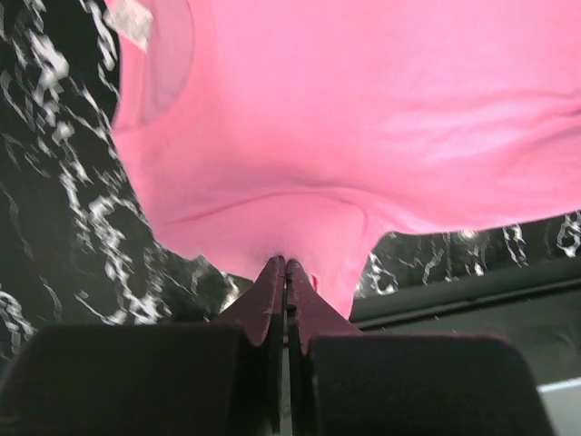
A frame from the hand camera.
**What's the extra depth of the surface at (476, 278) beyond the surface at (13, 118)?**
0.068 m

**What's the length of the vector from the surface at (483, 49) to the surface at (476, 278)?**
0.235 m

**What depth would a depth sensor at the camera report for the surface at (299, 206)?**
0.352 m

